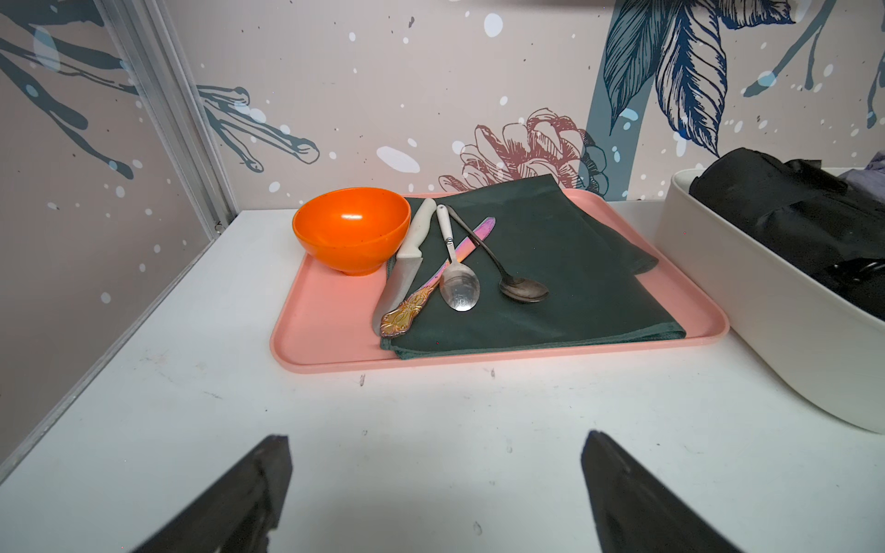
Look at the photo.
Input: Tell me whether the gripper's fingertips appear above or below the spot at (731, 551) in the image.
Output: Above.
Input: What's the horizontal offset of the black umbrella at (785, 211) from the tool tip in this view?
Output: 25.8 centimetres to the right.
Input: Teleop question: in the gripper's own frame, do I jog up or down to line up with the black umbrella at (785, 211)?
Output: Up.
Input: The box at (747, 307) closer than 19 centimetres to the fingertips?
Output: No.
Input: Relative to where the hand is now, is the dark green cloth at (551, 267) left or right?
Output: Right.
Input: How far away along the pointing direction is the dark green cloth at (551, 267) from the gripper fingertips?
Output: Approximately 22.5 centimetres.
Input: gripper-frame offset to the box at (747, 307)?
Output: 24.6 centimetres to the right; 4.7 centimetres down; 14.4 centimetres forward.
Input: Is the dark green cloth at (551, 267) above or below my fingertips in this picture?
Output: Above.
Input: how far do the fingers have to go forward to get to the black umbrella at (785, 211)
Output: Approximately 16.1 centimetres.
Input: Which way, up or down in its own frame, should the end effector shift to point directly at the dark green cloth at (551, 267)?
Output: Down.
